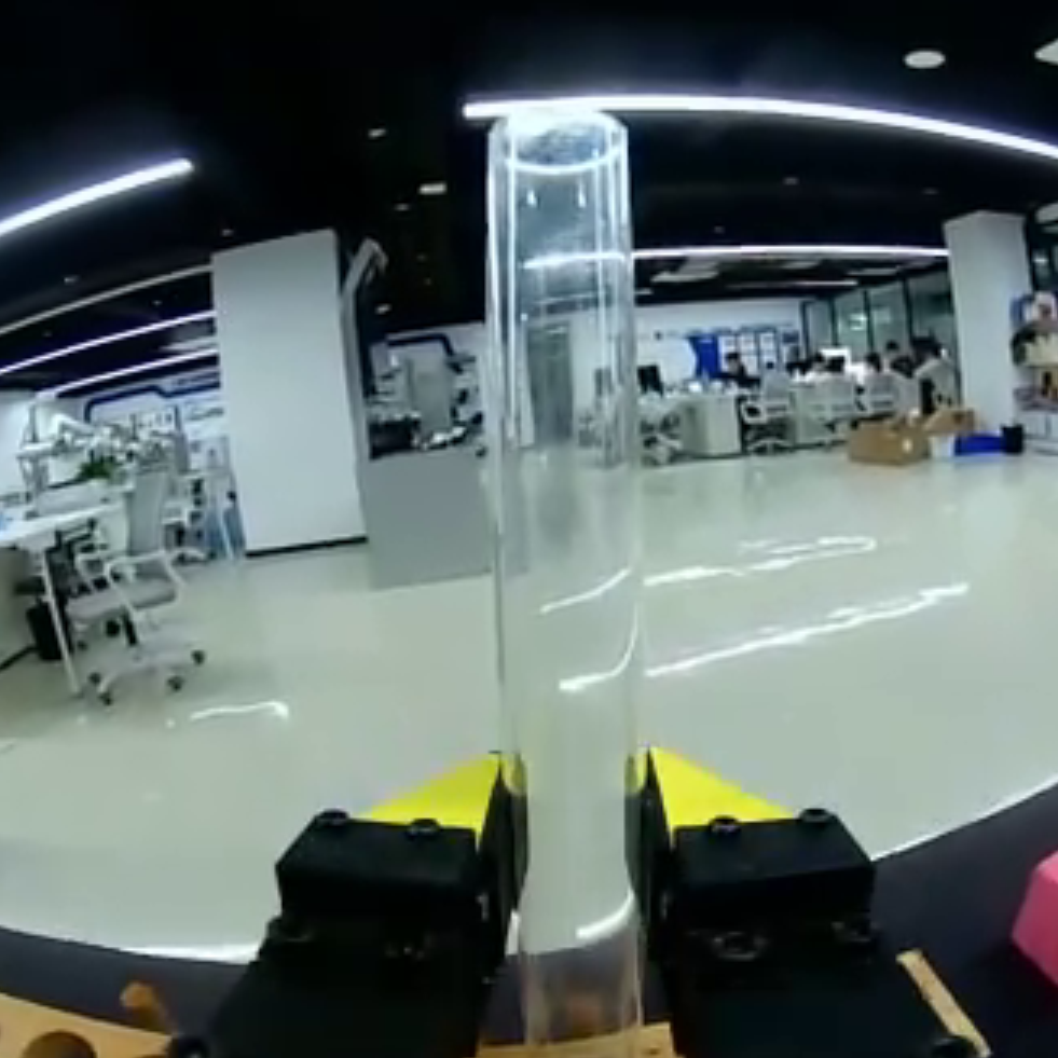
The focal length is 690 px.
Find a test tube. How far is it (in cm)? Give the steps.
Location: (561, 292)
Opposite edges: (497, 630), (639, 627)
Span in pixels = √((639 − 497)² + (630 − 627)²) = 142 px
Actual span ≈ 2.0 cm
Distance = focal length × actual span / span in pixels = 690 × 2.0 / 142 = 9.7 cm
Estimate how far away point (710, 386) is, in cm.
556.4
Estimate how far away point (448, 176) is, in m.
4.376
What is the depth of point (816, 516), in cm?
421.9
